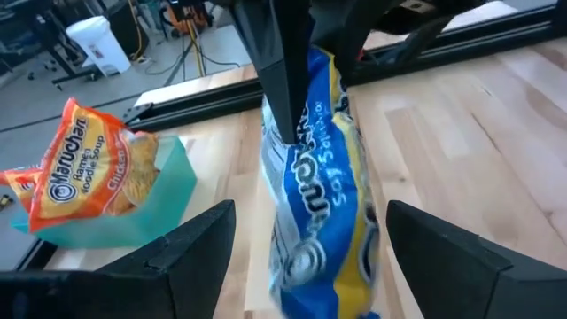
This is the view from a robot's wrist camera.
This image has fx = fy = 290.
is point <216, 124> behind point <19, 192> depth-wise Yes
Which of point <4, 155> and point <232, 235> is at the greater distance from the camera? Point <4, 155>
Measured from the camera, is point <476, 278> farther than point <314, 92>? No
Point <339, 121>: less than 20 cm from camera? Yes
